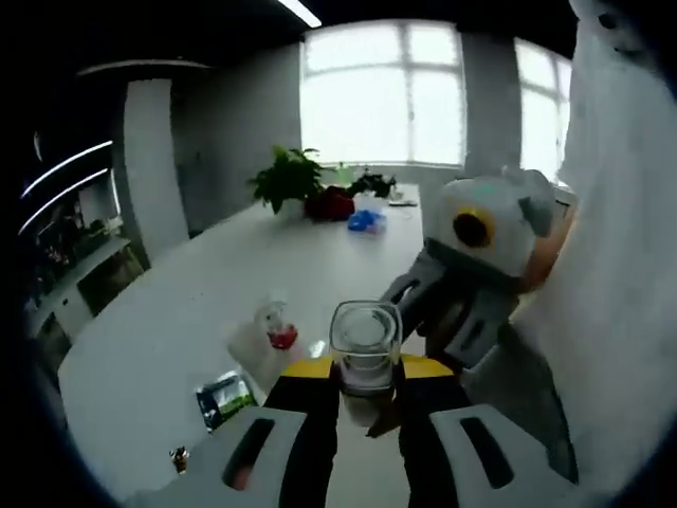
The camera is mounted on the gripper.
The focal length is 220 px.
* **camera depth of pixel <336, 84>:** 1.78 m
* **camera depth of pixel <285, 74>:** 1.74 m
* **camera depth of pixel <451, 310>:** 0.17 m
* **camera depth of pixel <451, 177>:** 1.99 m
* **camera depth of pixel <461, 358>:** 0.11 m
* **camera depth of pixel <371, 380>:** 0.09 m
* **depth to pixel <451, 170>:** 1.96 m
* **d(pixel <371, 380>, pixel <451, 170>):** 2.28 m
